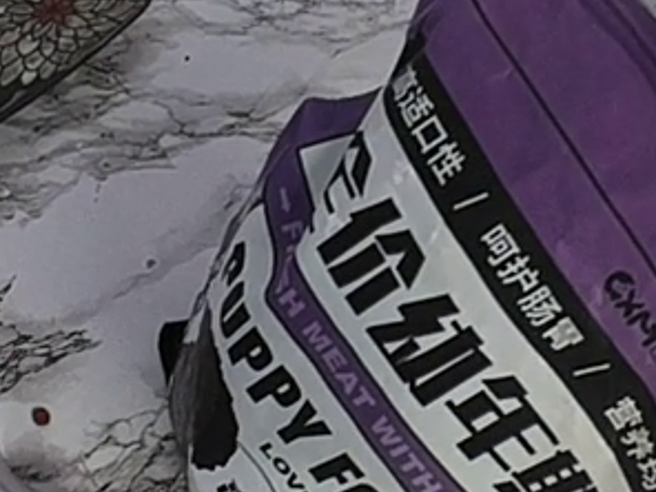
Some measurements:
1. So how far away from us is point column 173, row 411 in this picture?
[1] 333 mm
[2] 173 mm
1
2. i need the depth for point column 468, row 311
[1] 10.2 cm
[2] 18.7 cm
2
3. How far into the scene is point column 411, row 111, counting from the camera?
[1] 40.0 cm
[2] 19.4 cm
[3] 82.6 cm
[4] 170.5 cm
2
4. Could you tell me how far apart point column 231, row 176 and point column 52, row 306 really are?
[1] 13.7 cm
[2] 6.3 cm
1
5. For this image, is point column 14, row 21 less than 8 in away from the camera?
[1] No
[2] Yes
1
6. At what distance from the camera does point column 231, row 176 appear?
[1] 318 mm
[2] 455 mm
2
